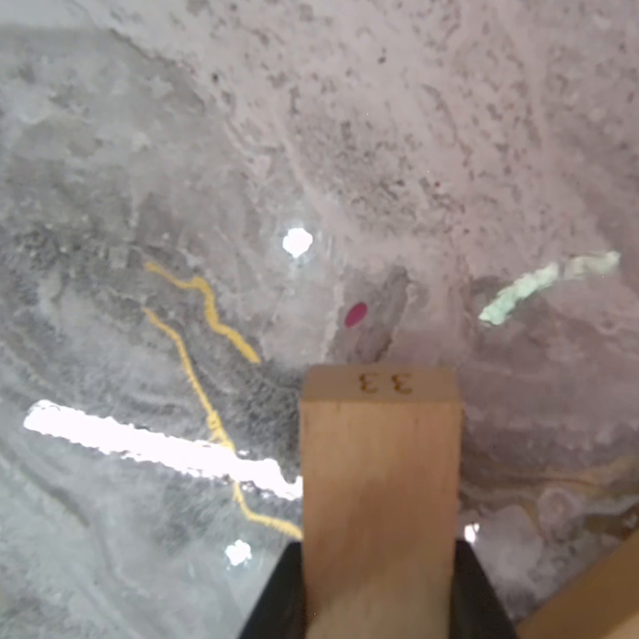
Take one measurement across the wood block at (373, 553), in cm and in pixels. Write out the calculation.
Physical size ~ 2.4 cm
Edges: (303, 553), (453, 553)
Apparent size = 453 - 303 = 150 px
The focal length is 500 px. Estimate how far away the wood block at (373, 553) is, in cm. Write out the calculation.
Distance = focal length * physical size / apparent size = 500 * 2.4 / 150 = 8.0 cm
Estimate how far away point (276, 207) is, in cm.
9.4
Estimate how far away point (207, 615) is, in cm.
11.3
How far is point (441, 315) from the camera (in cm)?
9.6
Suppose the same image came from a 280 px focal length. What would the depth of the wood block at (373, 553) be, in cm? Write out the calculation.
Distance = focal length * physical size / apparent size = 280 * 2.4 / 150 = 4.5 cm
